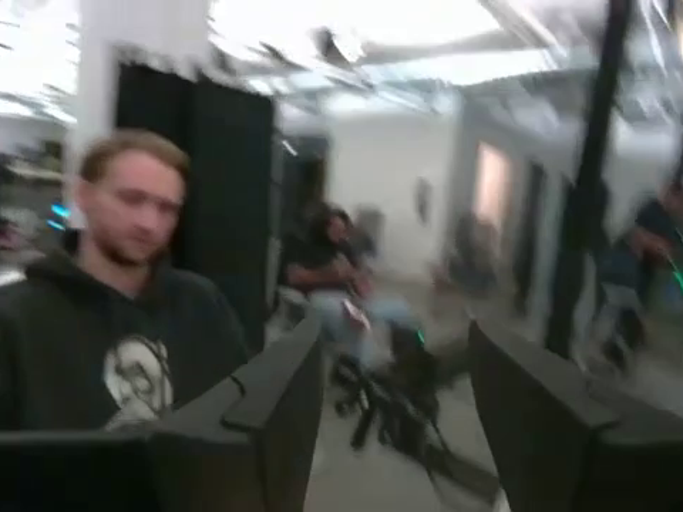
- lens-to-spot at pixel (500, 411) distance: 0.09 meters
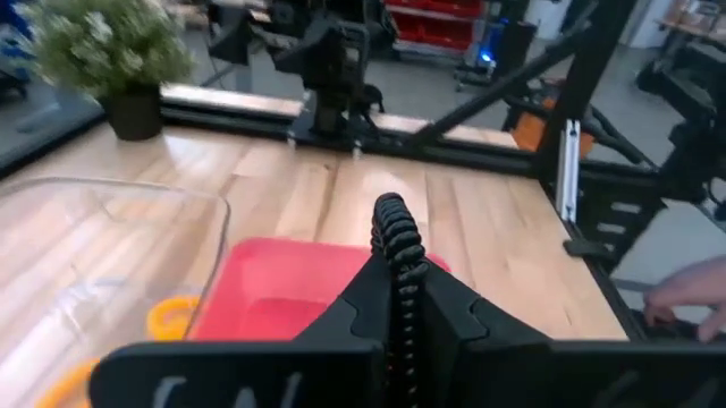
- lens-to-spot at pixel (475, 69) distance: 3.42 meters
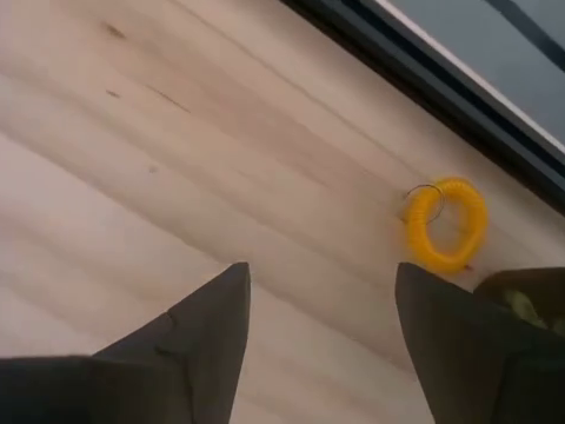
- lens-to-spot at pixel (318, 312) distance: 0.19 meters
